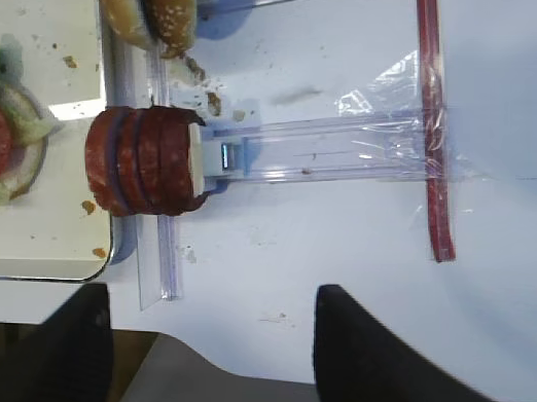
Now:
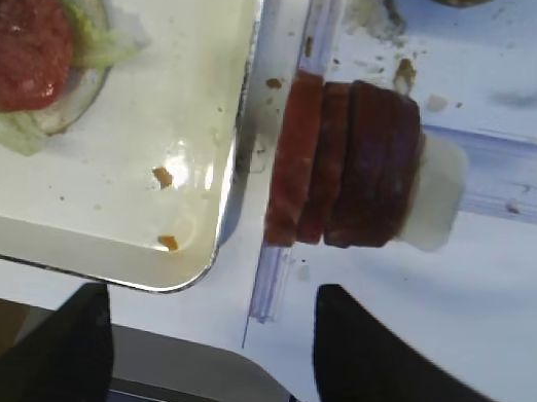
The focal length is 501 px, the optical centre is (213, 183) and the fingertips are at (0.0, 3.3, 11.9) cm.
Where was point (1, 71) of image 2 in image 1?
out of view
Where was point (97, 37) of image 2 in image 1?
[24, 124]
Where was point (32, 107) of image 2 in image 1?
out of view
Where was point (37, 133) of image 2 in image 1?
[4, 191]
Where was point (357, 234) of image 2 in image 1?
[165, 195]
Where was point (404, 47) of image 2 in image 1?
[209, 86]
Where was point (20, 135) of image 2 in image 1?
out of view
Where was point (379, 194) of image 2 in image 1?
[160, 163]
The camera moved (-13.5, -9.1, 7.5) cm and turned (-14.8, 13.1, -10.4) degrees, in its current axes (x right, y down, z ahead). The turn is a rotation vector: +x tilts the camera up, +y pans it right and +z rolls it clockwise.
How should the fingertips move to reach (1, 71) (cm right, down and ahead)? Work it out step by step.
Same point in image 1: out of view, so can't triangulate
Estimated depth ~ 20.8 cm
Right of the camera = (x - centre x) * depth / focal length = (1 - 213) * 20.8 / 501 = -8.8 cm
Down from the camera = (y - centre y) * depth / focal length = (71 - 183) * 20.8 / 501 = -4.6 cm
From the fingertips = (right, down, depth) - fingertips = (-8.8, -4.6, 20.8) - (0.0, 3.3, 11.9) = (-8.8, -7.9, 8.9) cm
Is that point where the fingertips would close? no
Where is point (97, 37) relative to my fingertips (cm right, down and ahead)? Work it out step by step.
Same point in image 1: (24, 124)
Lens distortion: small
Corrected for the turn = (24, 124) rotated by (14.8, -13.1, 10.4) degrees = (-115, -85)
Shift in x = -115 - 97 = -212 px
Pixels from centre = -115 - 213 = -328 px
Depth = (focal length * move right - pixels from centre * move ahead) / shift = (501 * (-13.5) - (-328) * 7.5) / (-212) = (-6763.5 - (-2460)) / (-212) = -4303.5 / (-212) = 20.3 cm
Right of the camera = (x - centre x) * depth / focal length = (97 - 213) * 20.3 / 501 = -4.7 cm
Down from the camera = (y - centre y) * depth / focal length = (37 - 183) * 20.3 / 501 = -5.9 cm
From the fingertips = (right, down, depth) - fingertips = (-4.7, -5.9, 20.3) - (0.0, 3.3, 11.9) = (-4.7, -9.2, 8.4) cm
Is that point where the fingertips would close? no
